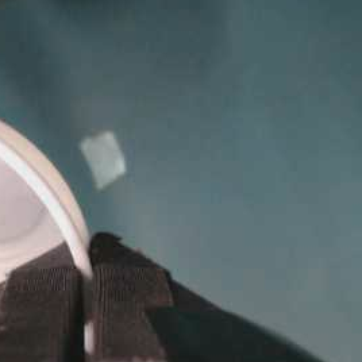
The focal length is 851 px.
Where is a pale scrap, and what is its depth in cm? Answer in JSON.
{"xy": [103, 160], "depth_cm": 29.6}
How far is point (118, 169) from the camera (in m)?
0.30
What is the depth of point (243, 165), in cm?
29.2
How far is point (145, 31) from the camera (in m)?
0.28
